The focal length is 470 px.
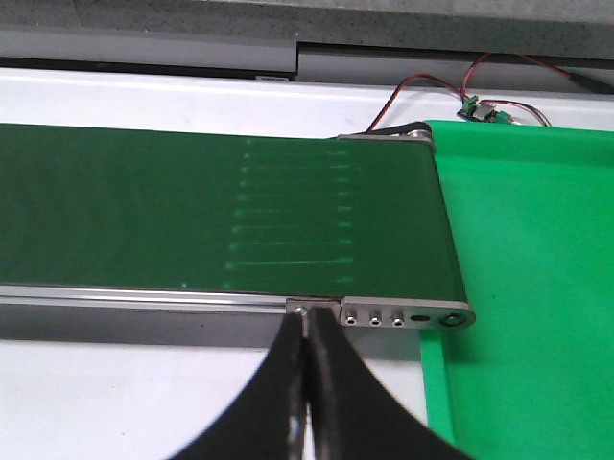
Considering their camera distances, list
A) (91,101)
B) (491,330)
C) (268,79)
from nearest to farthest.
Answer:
(491,330), (91,101), (268,79)

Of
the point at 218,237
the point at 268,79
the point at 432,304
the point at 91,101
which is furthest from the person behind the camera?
the point at 268,79

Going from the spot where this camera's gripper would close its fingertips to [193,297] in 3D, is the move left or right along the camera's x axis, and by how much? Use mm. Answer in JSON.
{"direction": "left", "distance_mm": 70}

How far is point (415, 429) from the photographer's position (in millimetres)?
67

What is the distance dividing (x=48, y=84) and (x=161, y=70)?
122mm

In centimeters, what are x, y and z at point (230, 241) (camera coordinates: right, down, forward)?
(-4.8, 1.5, 31.1)

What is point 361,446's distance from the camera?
0.205ft

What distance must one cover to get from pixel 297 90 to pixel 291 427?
50.1 cm

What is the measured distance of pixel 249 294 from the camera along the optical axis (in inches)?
11.31

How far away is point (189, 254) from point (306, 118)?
9.92 inches

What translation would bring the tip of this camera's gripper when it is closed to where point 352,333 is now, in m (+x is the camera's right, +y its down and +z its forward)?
(0.032, 0.052, 0.228)

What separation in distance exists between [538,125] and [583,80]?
0.100m

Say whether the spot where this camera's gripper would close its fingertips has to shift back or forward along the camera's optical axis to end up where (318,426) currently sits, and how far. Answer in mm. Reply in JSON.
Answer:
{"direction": "back", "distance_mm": 30}

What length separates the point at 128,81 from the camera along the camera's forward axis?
0.535 m

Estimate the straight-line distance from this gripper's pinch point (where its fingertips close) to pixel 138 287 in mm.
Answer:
199

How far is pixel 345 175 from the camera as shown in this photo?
1.163ft

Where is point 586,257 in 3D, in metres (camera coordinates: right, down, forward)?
(0.232, 0.031, 0.391)

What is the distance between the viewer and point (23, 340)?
13.18 inches

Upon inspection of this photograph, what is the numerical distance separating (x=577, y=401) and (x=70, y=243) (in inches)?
13.59

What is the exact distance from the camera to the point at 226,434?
0.217ft

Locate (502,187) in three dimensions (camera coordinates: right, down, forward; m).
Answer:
(0.185, -0.029, 0.442)

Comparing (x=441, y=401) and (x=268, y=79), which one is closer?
(x=441, y=401)

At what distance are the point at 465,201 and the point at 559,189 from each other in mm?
92

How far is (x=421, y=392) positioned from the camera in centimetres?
31.8

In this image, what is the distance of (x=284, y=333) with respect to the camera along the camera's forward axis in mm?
98

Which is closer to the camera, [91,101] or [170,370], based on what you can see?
[170,370]

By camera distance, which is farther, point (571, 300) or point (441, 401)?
point (571, 300)
